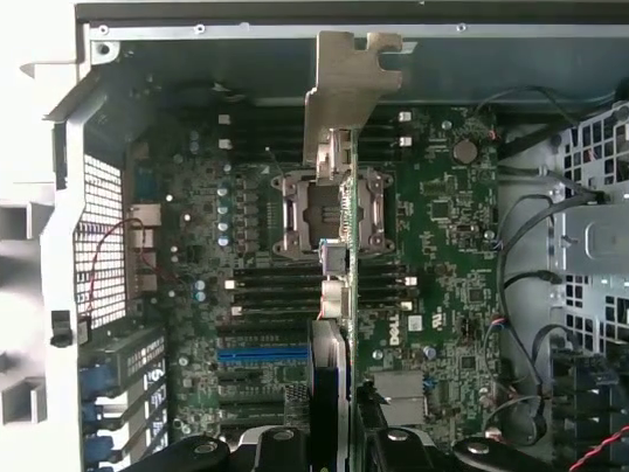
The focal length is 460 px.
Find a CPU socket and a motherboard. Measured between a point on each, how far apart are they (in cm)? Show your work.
CPU socket: at (310, 202), depth ≈ 38.7 cm
Motherboard: at (248, 216), depth ≈ 38.6 cm
Gap in the image plane ≈ 5.3 cm
Depth gap = 38.7 - 38.6 = 0.1 cm
Distance = √(gap in the image plane² + depth gap²) = √(5.3² + 0.1²) = 5.3 cm
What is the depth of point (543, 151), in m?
0.412
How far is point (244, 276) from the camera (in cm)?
38.6
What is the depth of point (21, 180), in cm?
40.1
